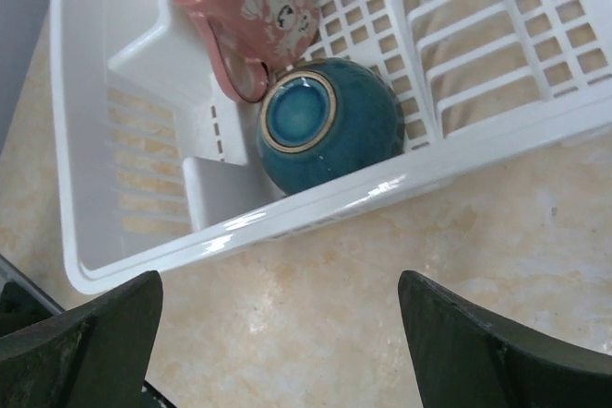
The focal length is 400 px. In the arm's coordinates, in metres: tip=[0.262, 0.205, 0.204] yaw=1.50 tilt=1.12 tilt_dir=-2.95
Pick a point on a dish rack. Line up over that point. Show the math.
Dish rack: pixel (517, 76)
Spot straight below the gripper: (396, 289)
Offset right in the picture ~ 0.098 m
Offset up in the picture ~ 0.149 m
Picture right, in the arm's axes = (cos(yaw), sin(yaw)) = (cos(1.50), sin(1.50)) = (0.071, 0.997)
Picture up, in the arm's axes = (-sin(yaw), cos(yaw)) = (-0.997, 0.071)
Move = offset right * picture right + offset up * picture up = 0.098 * (0.071, 0.997) + 0.149 * (-0.997, 0.071) = (-0.142, 0.108) m
Goal = tip + move = (0.262, 0.205) + (-0.142, 0.108) = (0.120, 0.313) m
Length of the move = sqrt((-0.142)**2 + 0.108**2) = 0.178 m
Lined up before the move (within 0.02 m)? 0.178 >= 0.02, so no
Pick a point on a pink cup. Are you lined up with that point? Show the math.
Pink cup: pixel (257, 32)
Spot straight below the gripper: (396, 289)
Offset right in the picture ~ -0.085 m
Offset up in the picture ~ 0.204 m
Picture right, in the arm's axes = (cos(yaw), sin(yaw)) = (cos(1.50), sin(1.50)) = (0.071, 0.997)
Picture up, in the arm's axes = (-sin(yaw), cos(yaw)) = (-0.997, 0.071)
Move = offset right * picture right + offset up * picture up = -0.085 * (0.071, 0.997) + 0.204 * (-0.997, 0.071) = (-0.209, -0.070) m
Goal = tip + move = (0.262, 0.205) + (-0.209, -0.070) = (0.053, 0.135) m
Length of the move = sqrt((-0.209)**2 + (-0.070)**2) = 0.220 m
Lined up (within 0.02 m)? 0.220 >= 0.02, so no
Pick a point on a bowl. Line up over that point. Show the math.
Bowl: pixel (330, 115)
Spot straight below the gripper: (396, 289)
Offset right in the picture ~ -0.021 m
Offset up in the picture ~ 0.115 m
Picture right, in the arm's axes = (cos(yaw), sin(yaw)) = (cos(1.50), sin(1.50)) = (0.071, 0.997)
Picture up, in the arm's axes = (-sin(yaw), cos(yaw)) = (-0.997, 0.071)
Move = offset right * picture right + offset up * picture up = -0.021 * (0.071, 0.997) + 0.115 * (-0.997, 0.071) = (-0.116, -0.013) m
Goal = tip + move = (0.262, 0.205) + (-0.116, -0.013) = (0.146, 0.192) m
Length of the move = sqrt((-0.116)**2 + (-0.013)**2) = 0.117 m
Lined up before the move (within 0.02 m)? 0.117 >= 0.02, so no
